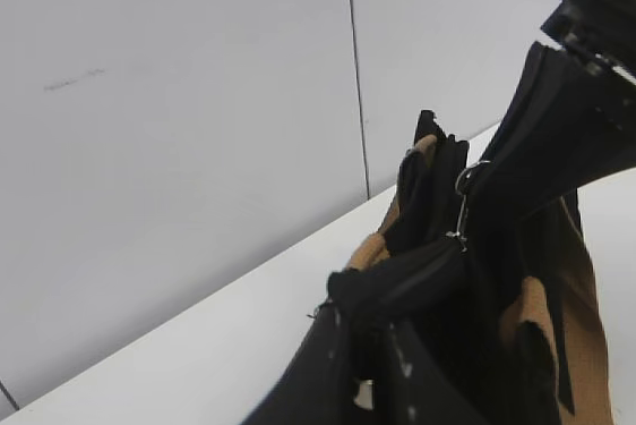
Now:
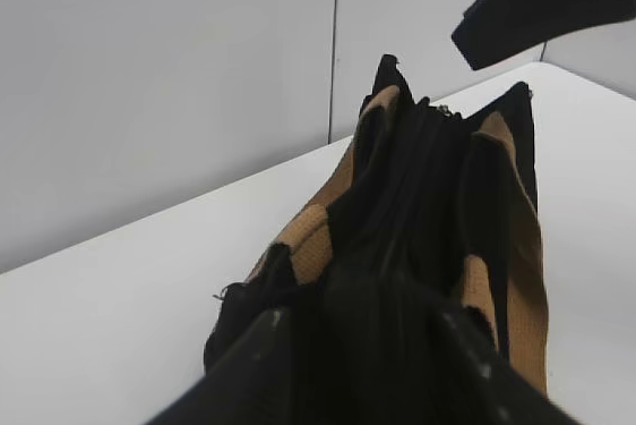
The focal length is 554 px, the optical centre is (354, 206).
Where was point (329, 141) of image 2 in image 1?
[369, 196]
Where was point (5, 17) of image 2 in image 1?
[74, 144]
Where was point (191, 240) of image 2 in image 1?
[254, 312]
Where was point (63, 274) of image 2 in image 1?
[146, 359]
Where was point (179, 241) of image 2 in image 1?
[243, 314]
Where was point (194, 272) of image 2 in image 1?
[260, 342]
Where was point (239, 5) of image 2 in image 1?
[271, 93]
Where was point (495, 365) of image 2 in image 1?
on the gripper
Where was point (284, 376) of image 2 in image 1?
on the gripper
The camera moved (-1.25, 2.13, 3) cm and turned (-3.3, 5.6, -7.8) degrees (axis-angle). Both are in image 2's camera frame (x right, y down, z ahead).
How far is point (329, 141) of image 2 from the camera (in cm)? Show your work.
Same point in image 1: (369, 196)
Lens distortion: small
Corrected for the turn = (369, 196) rotated by (3.3, -5.6, 7.8) degrees = (318, 162)
Disparity in y = 162 - 141 = 21 px
Pixels from centre = 162 - 206 = -44 px
Depth = (focal length × move down - pixels from centre × move ahead) / disparity = (554 × 2.13 - (-44) × 3) / 21 = (1180.02 - (-132)) / 21 = 1312.02 / 21 = 62.5 cm
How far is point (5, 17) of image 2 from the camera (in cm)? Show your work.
Same point in image 1: (74, 144)
Lens distortion: small
Corrected for the turn = (74, 144) rotated by (3.3, -5.6, 7.8) degrees = (13, 63)
Disparity in y = 63 - 17 = 46 px
Pixels from centre = 63 - 206 = -143 px
Depth = (focal length × move down - pixels from centre × move ahead) / disparity = (554 × 2.13 - (-143) × 3) / 46 = (1180.02 - (-429)) / 46 = 1609.02 / 46 = 35.0 cm
